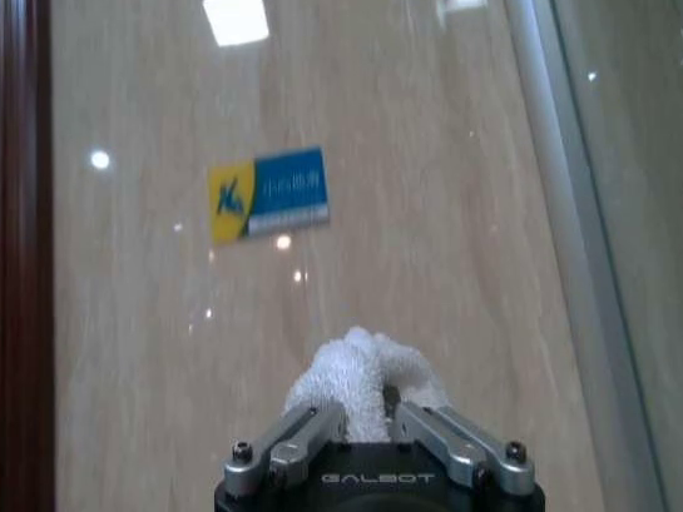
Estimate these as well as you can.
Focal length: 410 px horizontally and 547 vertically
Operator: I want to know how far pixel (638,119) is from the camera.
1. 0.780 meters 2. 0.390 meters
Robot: 2
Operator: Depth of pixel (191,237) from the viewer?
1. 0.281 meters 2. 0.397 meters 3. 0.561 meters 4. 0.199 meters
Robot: 2
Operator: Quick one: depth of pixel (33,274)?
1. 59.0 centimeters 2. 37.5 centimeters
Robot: 2
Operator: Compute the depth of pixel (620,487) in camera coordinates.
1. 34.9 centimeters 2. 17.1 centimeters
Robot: 1
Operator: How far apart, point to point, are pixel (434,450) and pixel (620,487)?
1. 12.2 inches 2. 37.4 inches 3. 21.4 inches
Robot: 1
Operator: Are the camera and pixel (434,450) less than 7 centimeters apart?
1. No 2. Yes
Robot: 1
